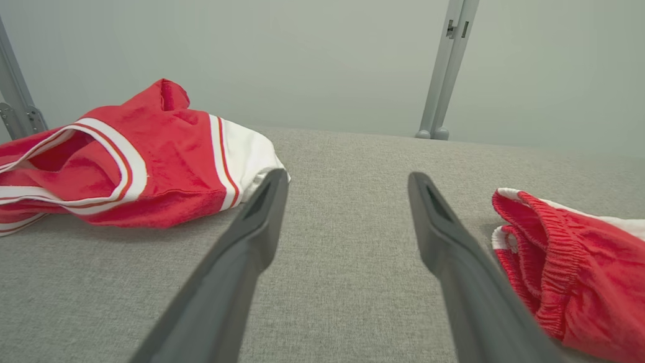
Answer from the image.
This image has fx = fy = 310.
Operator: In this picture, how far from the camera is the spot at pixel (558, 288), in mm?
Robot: around 181 mm
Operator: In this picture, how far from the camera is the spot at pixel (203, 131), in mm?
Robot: around 274 mm
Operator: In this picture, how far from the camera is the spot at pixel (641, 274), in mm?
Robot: around 163 mm
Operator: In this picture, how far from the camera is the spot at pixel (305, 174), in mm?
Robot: around 325 mm
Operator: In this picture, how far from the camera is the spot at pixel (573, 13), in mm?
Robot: around 587 mm
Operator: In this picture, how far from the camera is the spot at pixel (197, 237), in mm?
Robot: around 250 mm
